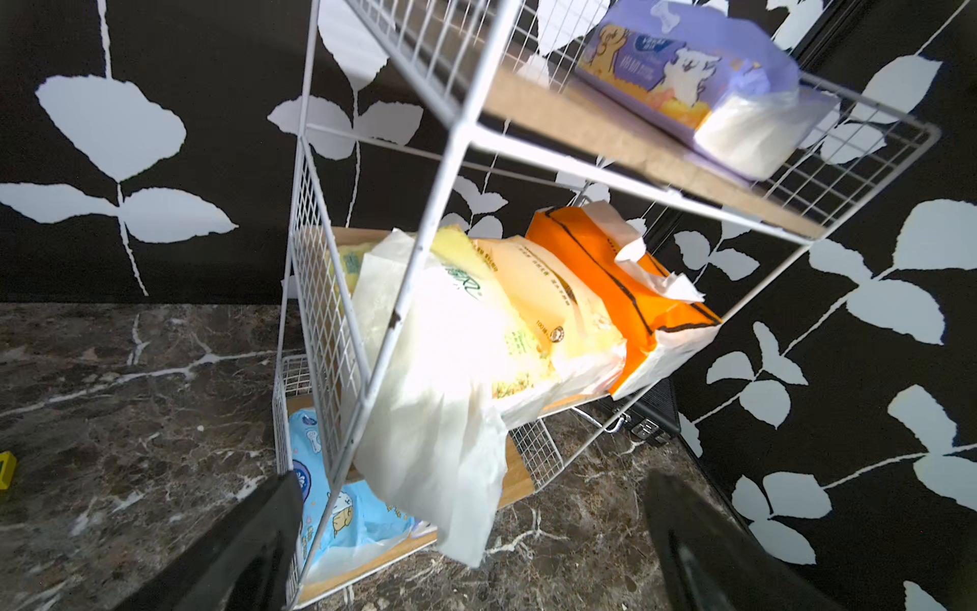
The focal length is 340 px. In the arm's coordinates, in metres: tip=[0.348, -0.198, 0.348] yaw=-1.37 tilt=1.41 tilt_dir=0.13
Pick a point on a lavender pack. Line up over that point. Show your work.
Lavender pack: pixel (697, 71)
Where the gripper would land: (440, 536)
Offset right in the image ≈ 0.085 m
Offset up in the image ≈ 0.184 m
Image right, in the arm's axes = (cos(yaw), sin(yaw)) = (cos(-1.37), sin(-1.37)) = (0.199, -0.980)
Image up, in the arm's axes = (-sin(yaw), cos(yaw)) = (0.980, 0.199)
Move = offset right * image right + offset up * image up = 0.085 * (0.199, -0.980) + 0.184 * (0.980, 0.199) = (0.197, -0.047) m
New position = tip + move = (0.348, -0.198) + (0.197, -0.047) = (0.545, -0.245) m
Length of the move = sqrt(0.197^2 + (-0.047)^2) = 0.203 m
Lined up before moving (within 0.02 m)? 0.203 >= 0.02, so no
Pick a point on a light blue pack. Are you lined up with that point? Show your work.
Light blue pack: pixel (368, 527)
Where the gripper would land: (440, 536)
Offset right in the image ≈ 0.005 m (measured in the arm's xy plane; from this camera angle, the point appears left of the landing spot)
Offset up in the image ≈ 0.084 m
Image right, in the arm's axes = (cos(yaw), sin(yaw)) = (cos(-1.37), sin(-1.37)) = (0.199, -0.980)
Image up, in the arm's axes = (-sin(yaw), cos(yaw)) = (0.980, 0.199)
Move = offset right * image right + offset up * image up = 0.005 * (0.199, -0.980) + 0.084 * (0.980, 0.199) = (0.083, 0.012) m
New position = tip + move = (0.348, -0.198) + (0.083, 0.012) = (0.431, -0.186) m
Length of the move = sqrt(0.083^2 + 0.012^2) = 0.084 m
Lined up (within 0.02 m)? 0.084 >= 0.02, so no
